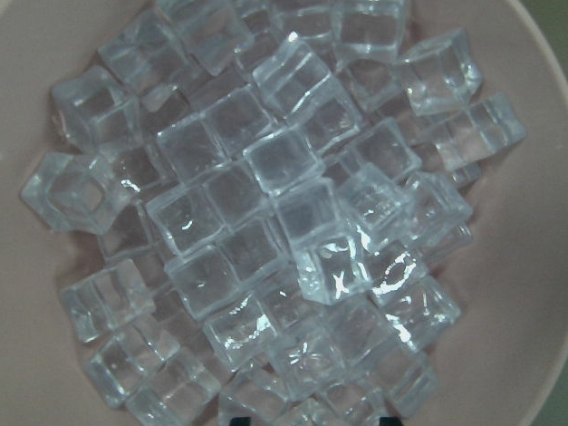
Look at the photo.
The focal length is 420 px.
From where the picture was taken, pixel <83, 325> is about 15 cm away.
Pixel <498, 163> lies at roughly 17 cm from the camera.
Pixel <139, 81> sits 14 cm from the camera.
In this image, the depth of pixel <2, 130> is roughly 13 cm.
